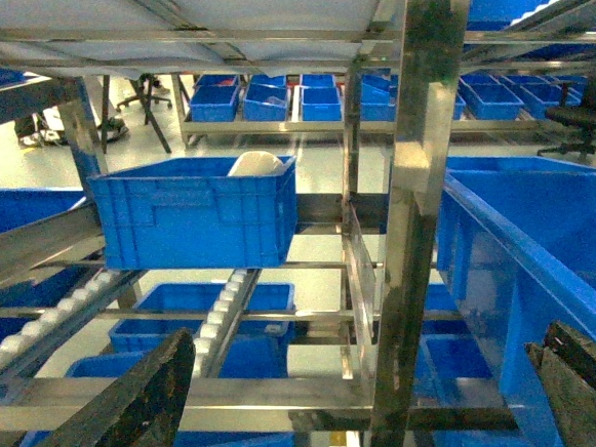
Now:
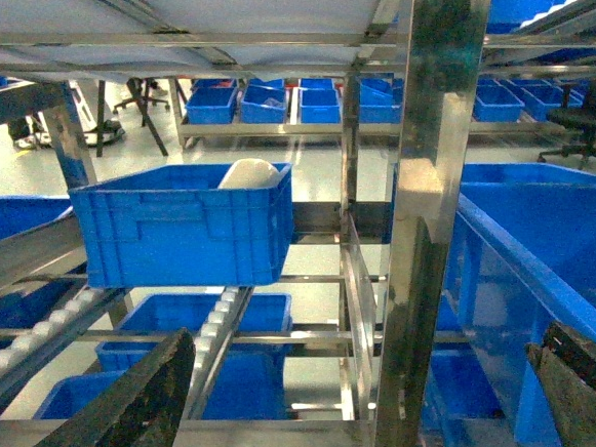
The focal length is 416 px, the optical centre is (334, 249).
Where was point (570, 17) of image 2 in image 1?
[554, 15]
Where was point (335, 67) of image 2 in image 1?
[338, 62]
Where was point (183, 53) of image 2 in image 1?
[197, 49]
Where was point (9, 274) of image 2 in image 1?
[26, 260]
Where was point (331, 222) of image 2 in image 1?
[333, 213]
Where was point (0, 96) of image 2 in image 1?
[19, 91]
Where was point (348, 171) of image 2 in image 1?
[349, 165]
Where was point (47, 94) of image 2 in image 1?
[63, 90]
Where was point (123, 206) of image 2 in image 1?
[140, 192]
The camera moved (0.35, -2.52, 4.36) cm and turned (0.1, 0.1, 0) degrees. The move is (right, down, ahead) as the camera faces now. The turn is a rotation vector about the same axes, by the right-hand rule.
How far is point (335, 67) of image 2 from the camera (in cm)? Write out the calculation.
Same point in image 1: (338, 62)
Lens distortion: small
Corrected for the turn = (338, 62) rotated by (-0.1, -0.1, 0) degrees = (337, 63)
Parallax in y = 63 - 67 = -4 px, too small to triangulate
Depth ≈ 70.9 cm
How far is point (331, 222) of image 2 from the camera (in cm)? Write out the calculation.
Same point in image 1: (333, 213)
Lens distortion: small
Corrected for the turn = (333, 213) rotated by (-0.1, -0.1, 0) degrees = (332, 214)
Parallax in y = 214 - 222 = -8 px, too small to triangulate
Depth ≈ 107.4 cm
